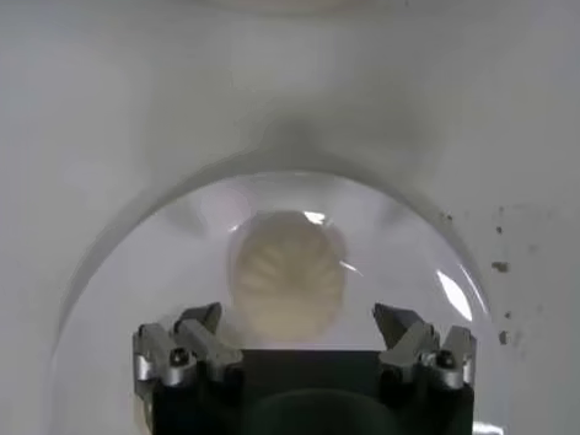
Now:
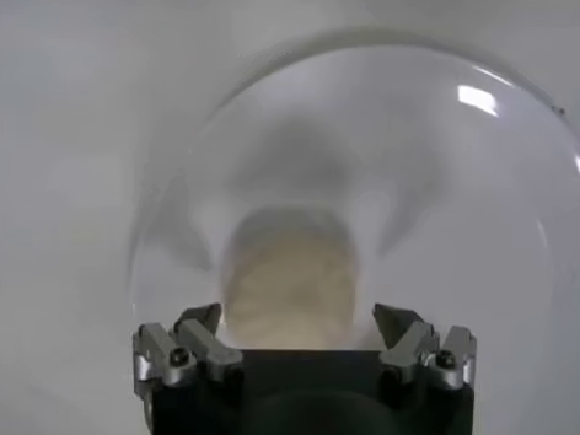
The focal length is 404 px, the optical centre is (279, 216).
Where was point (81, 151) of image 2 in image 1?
[16, 256]
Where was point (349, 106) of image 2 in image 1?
[256, 219]
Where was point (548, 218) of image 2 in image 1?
[433, 316]
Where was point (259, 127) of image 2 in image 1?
[175, 239]
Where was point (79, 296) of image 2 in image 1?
[6, 390]
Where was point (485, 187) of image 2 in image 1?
[380, 287]
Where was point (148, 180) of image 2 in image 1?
[76, 281]
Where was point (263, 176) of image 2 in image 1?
[179, 280]
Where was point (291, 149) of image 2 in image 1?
[205, 256]
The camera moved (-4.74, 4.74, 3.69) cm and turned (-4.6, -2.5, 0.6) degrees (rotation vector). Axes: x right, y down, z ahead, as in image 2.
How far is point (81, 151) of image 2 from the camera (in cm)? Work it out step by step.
Match in image 1: (16, 256)
Lens distortion: small
With the camera's turn undone = (16, 256) rotated by (4.6, 2.5, -0.6) degrees = (42, 225)
Parallax in y = 225 - 151 = 74 px
Pixels from centre = 225 - 216 = 9 px
Depth = (focal length * move down - pixels from centre * move ahead) / parallax = (404 * 4.74 - 9 * 3.69) / 74 = (1914.96 - 33.21) / 74 = 1881.75 / 74 = 25.4 cm
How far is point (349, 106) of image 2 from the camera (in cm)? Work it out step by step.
Match in image 1: (256, 219)
Lens distortion: small
With the camera's turn undone = (256, 219) rotated by (4.6, 2.5, -0.6) degrees = (273, 187)
Parallax in y = 187 - 106 = 81 px
Pixels from centre = 187 - 216 = -29 px
Depth = (focal length * move down - pixels from centre * move ahead) / parallax = (404 * 4.74 - (-29) * 3.69) / 81 = (1914.96 - (-107.01)) / 81 = 2021.97 / 81 = 25.0 cm
